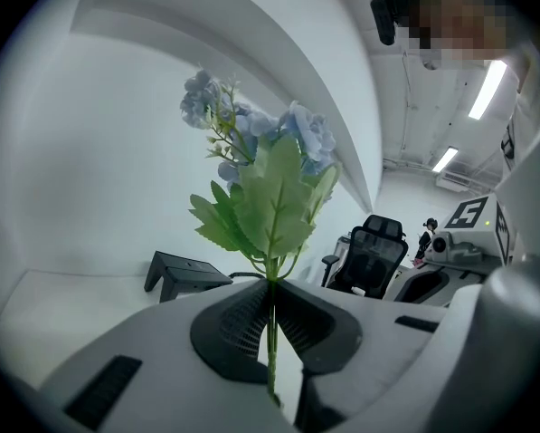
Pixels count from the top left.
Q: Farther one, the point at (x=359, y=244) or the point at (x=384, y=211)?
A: the point at (x=384, y=211)
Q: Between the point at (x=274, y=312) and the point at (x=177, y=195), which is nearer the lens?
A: the point at (x=274, y=312)
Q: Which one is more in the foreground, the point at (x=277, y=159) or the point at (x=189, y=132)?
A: the point at (x=277, y=159)
